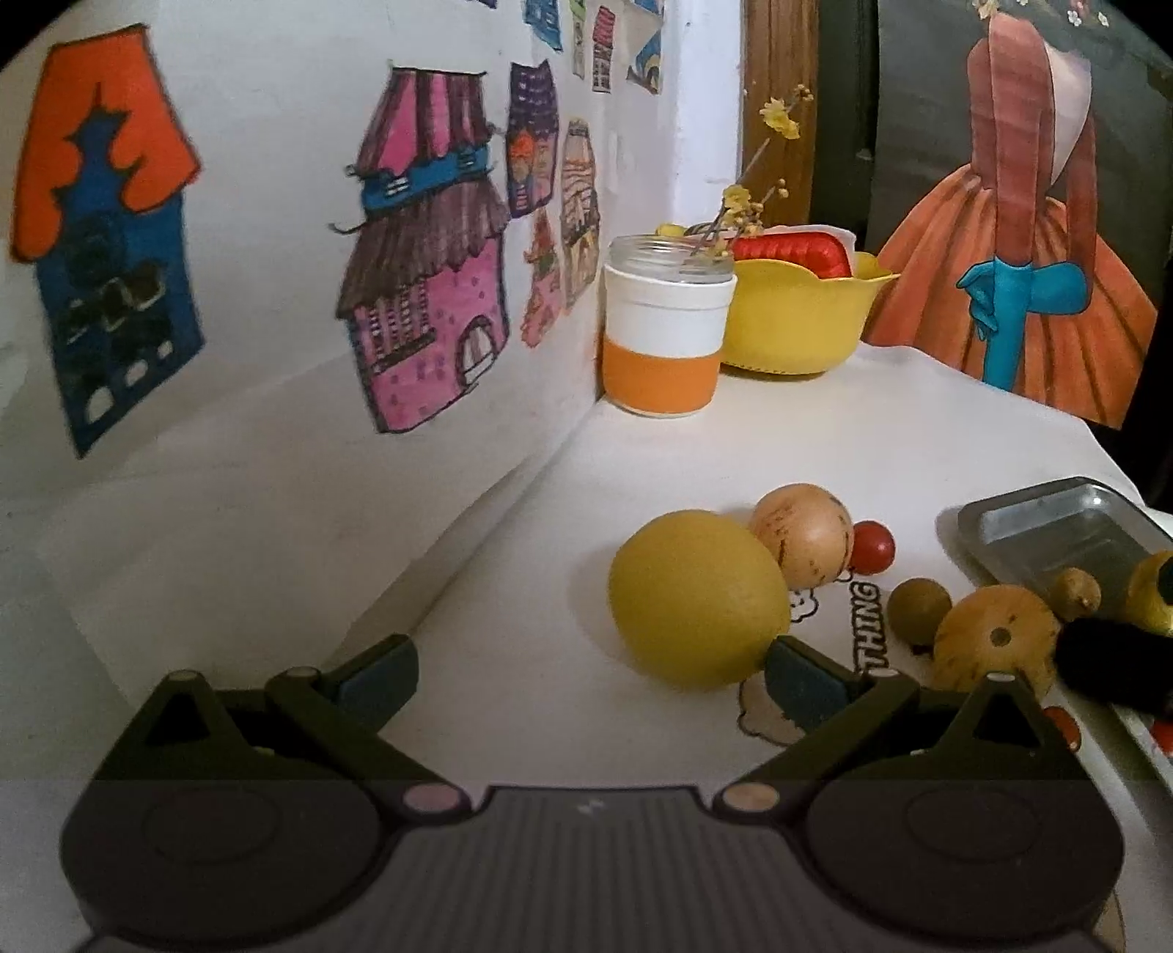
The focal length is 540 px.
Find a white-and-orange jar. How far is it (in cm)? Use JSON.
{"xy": [669, 295], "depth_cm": 29.5}
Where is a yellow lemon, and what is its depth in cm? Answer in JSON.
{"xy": [698, 597], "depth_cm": 15.4}
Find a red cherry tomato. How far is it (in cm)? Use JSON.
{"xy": [873, 550], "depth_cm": 21.7}
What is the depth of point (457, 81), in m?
0.122
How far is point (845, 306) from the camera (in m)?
0.349
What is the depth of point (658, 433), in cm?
32.9
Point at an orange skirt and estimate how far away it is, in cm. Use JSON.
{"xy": [951, 236], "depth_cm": 58.7}
